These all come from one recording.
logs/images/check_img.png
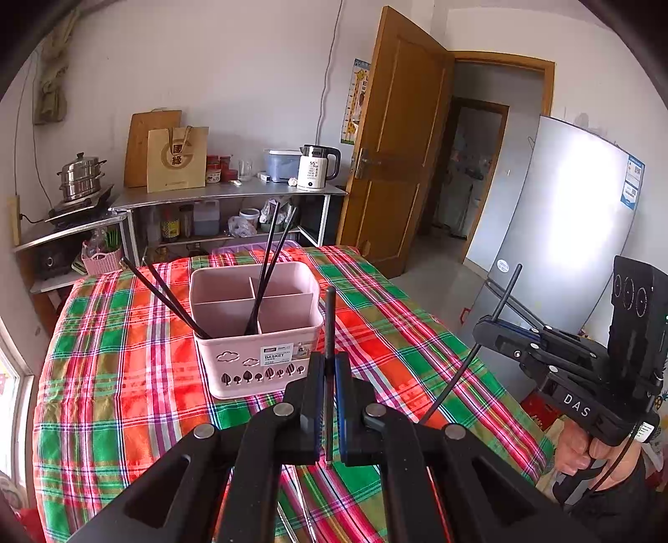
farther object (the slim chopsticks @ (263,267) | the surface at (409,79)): surface at (409,79)
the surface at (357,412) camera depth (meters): 0.079
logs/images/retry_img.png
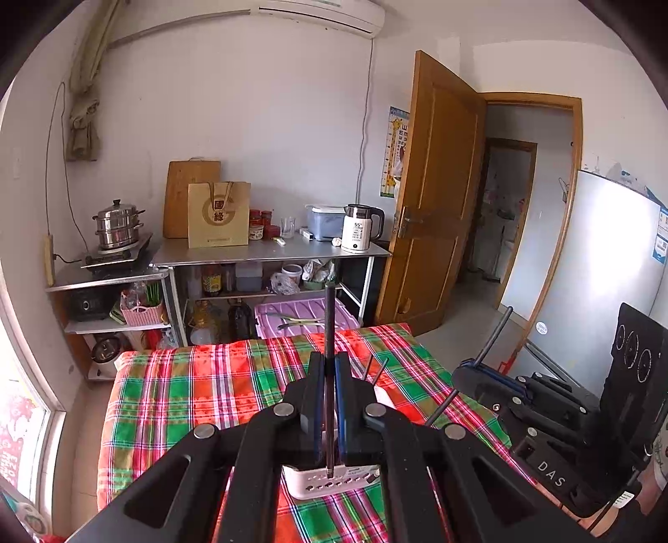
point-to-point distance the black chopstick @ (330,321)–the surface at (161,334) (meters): 1.412
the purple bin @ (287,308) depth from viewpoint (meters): 1.483
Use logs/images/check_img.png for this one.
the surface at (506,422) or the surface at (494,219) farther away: surface at (494,219)
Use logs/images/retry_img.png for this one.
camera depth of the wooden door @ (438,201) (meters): 1.411
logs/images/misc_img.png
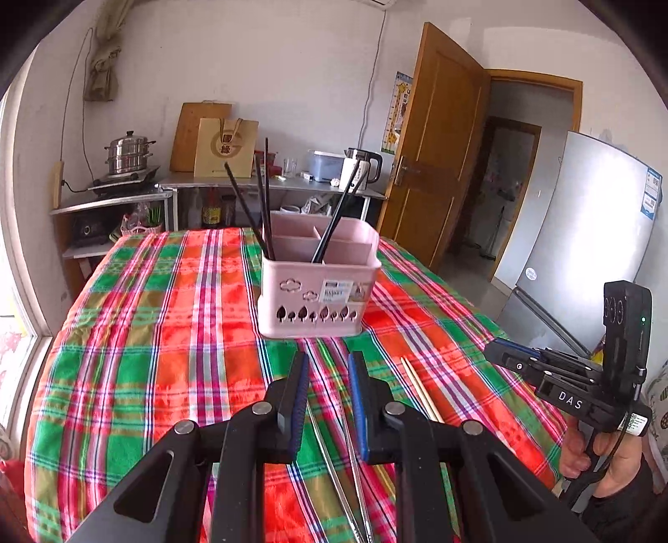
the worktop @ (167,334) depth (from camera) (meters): 0.279
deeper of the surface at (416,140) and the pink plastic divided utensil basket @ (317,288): surface at (416,140)
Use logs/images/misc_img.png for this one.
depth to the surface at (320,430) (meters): 0.229
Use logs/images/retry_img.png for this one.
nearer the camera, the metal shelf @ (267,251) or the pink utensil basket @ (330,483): pink utensil basket
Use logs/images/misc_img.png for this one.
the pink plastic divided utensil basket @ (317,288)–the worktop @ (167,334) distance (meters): 0.205
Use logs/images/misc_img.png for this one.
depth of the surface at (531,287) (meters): 0.843
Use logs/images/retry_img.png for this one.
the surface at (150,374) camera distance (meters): 0.435
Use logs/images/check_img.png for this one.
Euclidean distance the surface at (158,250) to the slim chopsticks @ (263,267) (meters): 1.379
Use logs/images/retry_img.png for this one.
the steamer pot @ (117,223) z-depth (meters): 0.854
